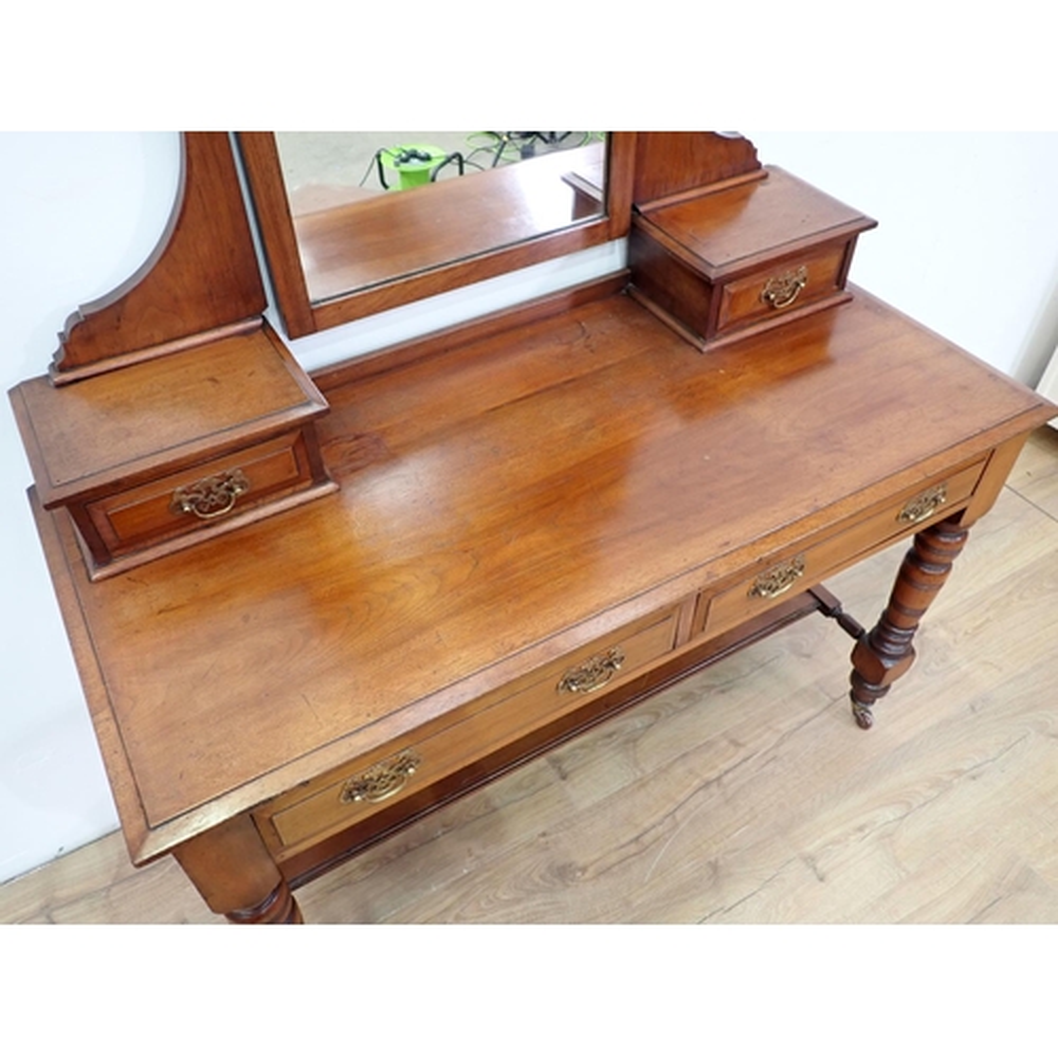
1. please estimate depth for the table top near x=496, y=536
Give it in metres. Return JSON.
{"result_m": 1.21}
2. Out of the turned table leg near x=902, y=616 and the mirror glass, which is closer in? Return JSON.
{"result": "mirror glass"}
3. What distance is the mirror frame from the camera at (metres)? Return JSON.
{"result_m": 1.34}
